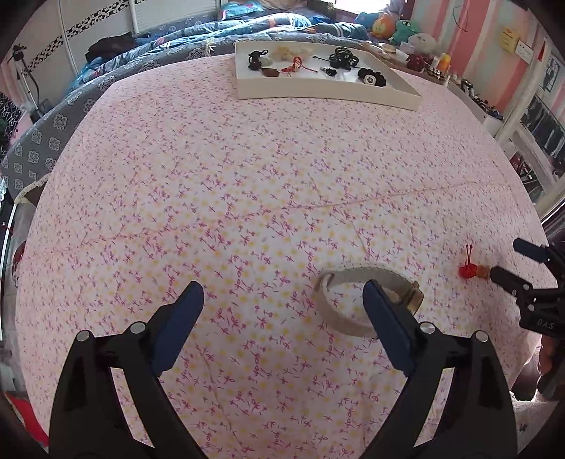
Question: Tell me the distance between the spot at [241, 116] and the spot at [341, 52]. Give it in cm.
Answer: Estimated: 29.3 cm.

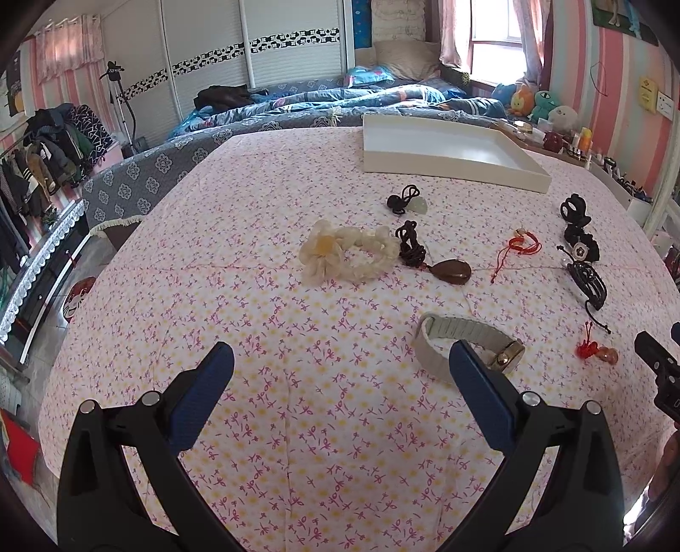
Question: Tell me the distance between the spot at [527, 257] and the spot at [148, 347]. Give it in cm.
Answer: Estimated: 39.3 cm.

